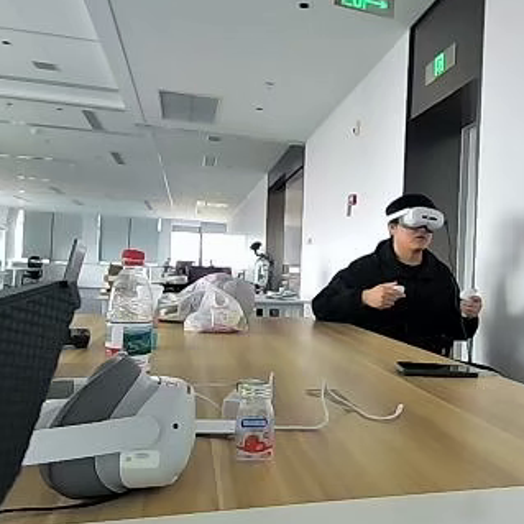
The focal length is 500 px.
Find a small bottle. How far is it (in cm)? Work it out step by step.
Location: (253, 432)
Edge pixels: (254, 381), (254, 460)
Span in the image = 460 − 381 = 79 px
Physical span ≈ 7.9 cm
Depth = focal length × physical span ÷ span in the image = 500 × 7.9 ÷ 79 = 50.0 cm
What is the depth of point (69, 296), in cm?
8.4
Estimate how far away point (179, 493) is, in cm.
43.0
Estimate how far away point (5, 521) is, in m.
0.370
